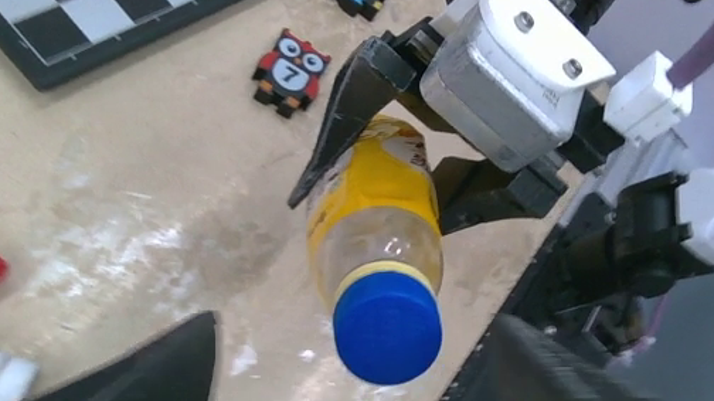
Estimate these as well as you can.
Q: Compare the blue cap seen at (x=388, y=330) and the orange-yellow bottle. Which is longer in real life?
a) the orange-yellow bottle
b) the blue cap
A: a
Q: What vertical direction in the picture is the blue cap seen at (x=388, y=330) from the orange-yellow bottle, up or down?
a) up
b) down
A: b
